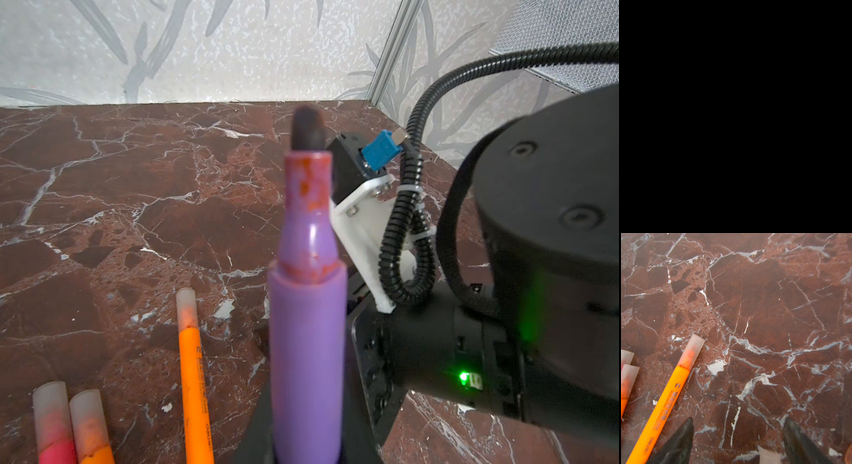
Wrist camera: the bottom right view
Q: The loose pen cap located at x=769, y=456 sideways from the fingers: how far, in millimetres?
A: right 28 mm
